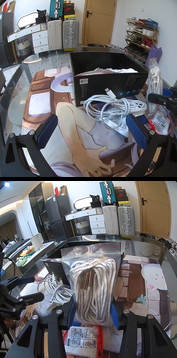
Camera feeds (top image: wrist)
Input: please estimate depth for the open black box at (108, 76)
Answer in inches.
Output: approximately 5 inches
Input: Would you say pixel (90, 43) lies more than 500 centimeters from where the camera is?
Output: no
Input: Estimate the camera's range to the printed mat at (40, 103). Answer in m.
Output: approximately 0.17 meters
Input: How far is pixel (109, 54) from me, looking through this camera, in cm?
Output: approximately 23 centimeters
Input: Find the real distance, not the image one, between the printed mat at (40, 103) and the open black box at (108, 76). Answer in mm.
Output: approximately 155 millimeters
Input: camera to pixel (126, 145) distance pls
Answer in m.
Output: approximately 0.11 meters
